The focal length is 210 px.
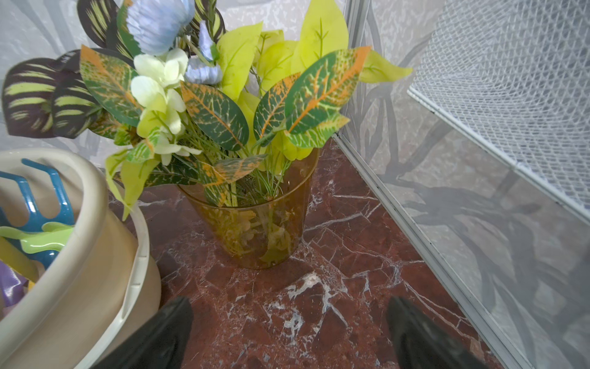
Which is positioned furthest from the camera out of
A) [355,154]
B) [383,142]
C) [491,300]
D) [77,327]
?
[355,154]

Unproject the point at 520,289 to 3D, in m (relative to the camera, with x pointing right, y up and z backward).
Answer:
(0.306, -0.128, -0.273)

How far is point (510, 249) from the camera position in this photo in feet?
0.895

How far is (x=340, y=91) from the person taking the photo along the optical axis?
0.117m

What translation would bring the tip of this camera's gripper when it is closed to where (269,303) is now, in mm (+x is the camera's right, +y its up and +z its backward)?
(-26, -101, -191)

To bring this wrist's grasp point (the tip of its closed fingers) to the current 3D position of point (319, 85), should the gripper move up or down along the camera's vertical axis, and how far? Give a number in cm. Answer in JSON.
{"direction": "up", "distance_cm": 10.7}

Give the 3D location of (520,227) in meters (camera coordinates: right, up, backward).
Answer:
(0.291, -0.049, -0.259)

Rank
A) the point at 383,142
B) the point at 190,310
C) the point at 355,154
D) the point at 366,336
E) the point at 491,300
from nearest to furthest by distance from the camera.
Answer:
1. the point at 190,310
2. the point at 366,336
3. the point at 491,300
4. the point at 383,142
5. the point at 355,154

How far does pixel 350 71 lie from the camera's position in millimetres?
113

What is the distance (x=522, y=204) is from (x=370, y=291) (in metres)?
0.210

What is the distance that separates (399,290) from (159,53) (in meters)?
0.375

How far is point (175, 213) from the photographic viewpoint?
377mm

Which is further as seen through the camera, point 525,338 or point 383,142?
point 383,142

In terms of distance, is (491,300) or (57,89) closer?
(57,89)

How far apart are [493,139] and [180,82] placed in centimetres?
25.2

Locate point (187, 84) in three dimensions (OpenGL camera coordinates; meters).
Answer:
(-0.083, 0.078, -0.170)

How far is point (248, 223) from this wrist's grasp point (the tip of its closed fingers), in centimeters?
11.9

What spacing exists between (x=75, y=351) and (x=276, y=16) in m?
0.496

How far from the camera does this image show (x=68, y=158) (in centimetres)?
19.7

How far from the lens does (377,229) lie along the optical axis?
0.355m

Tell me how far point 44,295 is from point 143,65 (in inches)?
6.21

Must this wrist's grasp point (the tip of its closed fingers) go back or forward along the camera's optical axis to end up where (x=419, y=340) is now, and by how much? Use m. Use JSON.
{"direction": "back", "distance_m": 0.022}

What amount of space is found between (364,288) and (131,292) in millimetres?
280

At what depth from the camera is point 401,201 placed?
0.440 m

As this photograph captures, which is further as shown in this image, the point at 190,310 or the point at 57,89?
the point at 57,89

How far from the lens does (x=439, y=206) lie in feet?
1.171

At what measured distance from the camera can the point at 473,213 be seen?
0.308 metres
